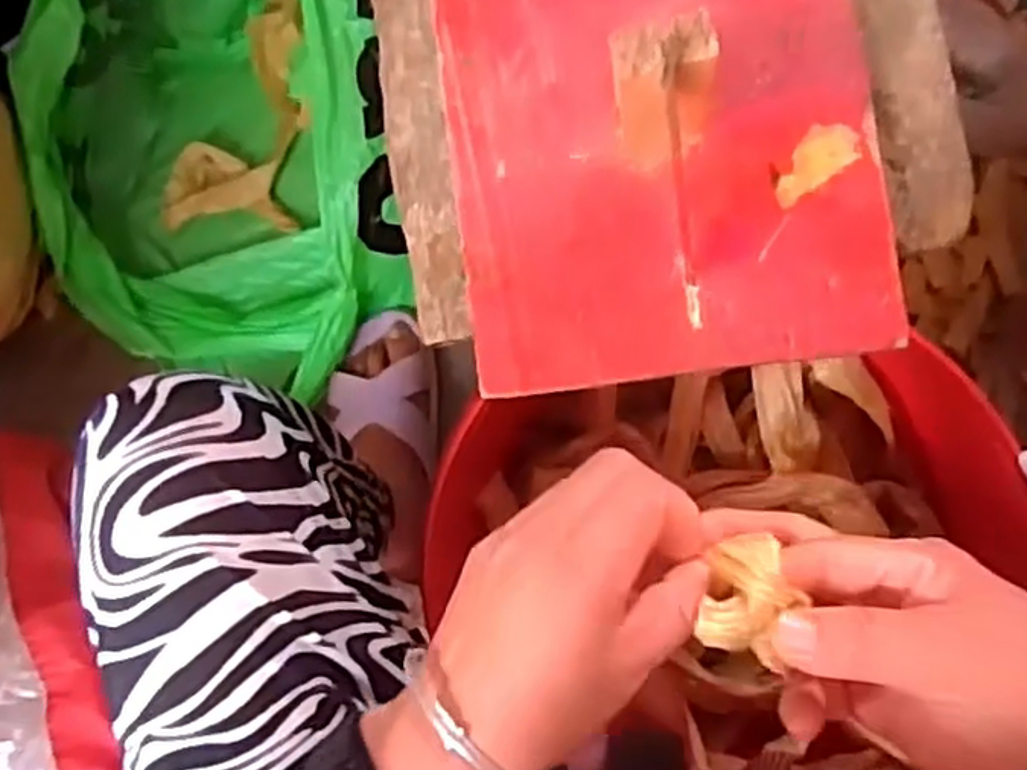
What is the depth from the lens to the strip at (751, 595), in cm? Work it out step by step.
Edges: (770, 533), (724, 654)
Real size across the line of sight ≈ 4.2 cm
Size in the image = sqrt((770 - 724)^2 + (654 - 533)^2) = 129 px
Focal length ≈ 970 px
Distance from the camera = focal length * real size / size in the image = 970 * 4.2 / 129 = 31.6 cm
